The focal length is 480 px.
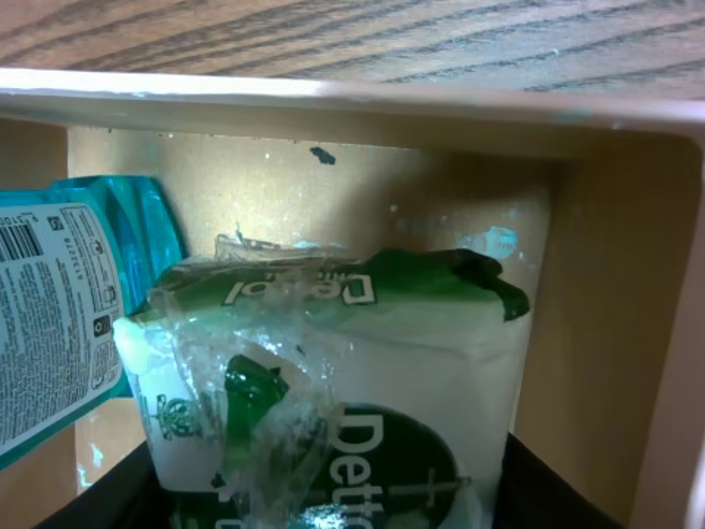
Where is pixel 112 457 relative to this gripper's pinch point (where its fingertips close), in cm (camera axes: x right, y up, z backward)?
(-10.1, -5.1, -11.0)

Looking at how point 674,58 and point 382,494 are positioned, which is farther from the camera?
point 674,58

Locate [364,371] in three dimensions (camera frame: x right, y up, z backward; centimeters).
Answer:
(0.2, -1.4, -6.2)

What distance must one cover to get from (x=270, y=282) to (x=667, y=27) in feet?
0.486

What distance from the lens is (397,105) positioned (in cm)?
6.4

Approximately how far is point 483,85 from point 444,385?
0.121 meters

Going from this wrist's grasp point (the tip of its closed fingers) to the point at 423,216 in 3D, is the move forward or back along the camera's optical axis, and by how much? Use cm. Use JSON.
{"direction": "forward", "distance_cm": 6.8}

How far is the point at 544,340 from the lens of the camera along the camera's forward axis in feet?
0.491

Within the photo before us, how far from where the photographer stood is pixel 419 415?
6.4cm

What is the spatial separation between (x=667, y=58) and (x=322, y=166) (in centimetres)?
11.0

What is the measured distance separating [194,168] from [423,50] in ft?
0.298

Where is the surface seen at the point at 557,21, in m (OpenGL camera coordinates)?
(0.063, 0.075, -0.148)

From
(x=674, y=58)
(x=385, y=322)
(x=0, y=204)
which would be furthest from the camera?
(x=674, y=58)

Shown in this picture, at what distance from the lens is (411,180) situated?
0.161 meters

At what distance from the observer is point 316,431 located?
64mm

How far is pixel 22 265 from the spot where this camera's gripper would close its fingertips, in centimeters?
8.4

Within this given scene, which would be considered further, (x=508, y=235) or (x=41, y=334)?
(x=508, y=235)

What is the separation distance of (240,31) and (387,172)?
2.85 inches

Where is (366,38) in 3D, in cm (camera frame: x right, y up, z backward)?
(0.5, 7.5, -15.9)

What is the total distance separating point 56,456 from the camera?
198 millimetres

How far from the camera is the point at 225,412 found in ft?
0.208

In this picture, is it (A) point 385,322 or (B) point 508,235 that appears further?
(B) point 508,235

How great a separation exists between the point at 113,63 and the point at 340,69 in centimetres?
8.8

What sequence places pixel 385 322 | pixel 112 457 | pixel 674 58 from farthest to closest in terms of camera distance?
pixel 112 457
pixel 674 58
pixel 385 322

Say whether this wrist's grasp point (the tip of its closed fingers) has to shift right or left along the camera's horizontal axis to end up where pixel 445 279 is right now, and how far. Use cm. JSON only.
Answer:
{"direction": "right", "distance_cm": 1.7}

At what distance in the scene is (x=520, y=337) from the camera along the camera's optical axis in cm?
6.4

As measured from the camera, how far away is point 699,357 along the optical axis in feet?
0.230
